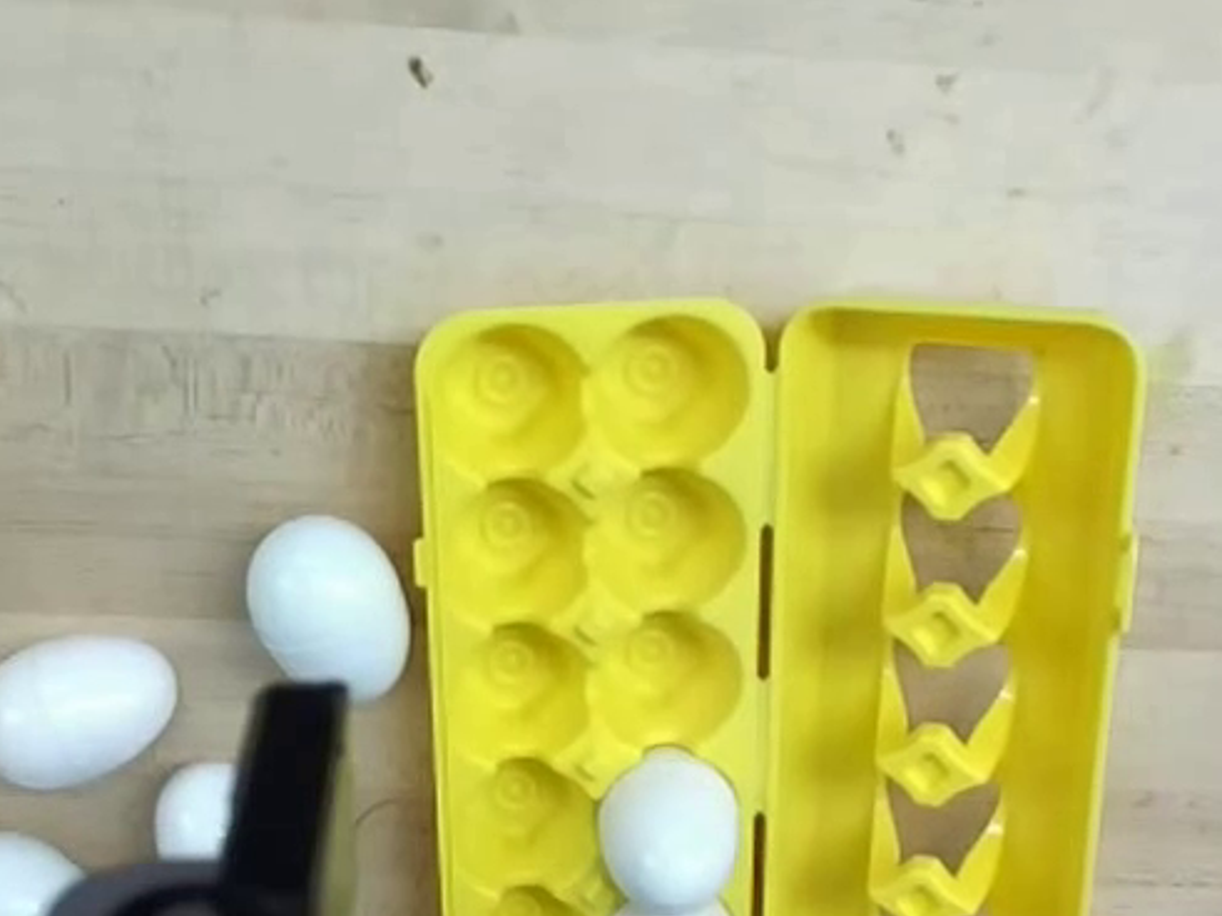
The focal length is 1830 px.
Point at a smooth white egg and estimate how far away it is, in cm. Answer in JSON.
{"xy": [324, 593], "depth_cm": 53.5}
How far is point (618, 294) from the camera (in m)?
0.55
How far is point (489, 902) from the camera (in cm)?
59.4
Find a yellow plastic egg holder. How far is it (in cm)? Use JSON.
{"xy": [899, 723], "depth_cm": 59.1}
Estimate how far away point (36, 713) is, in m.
0.54
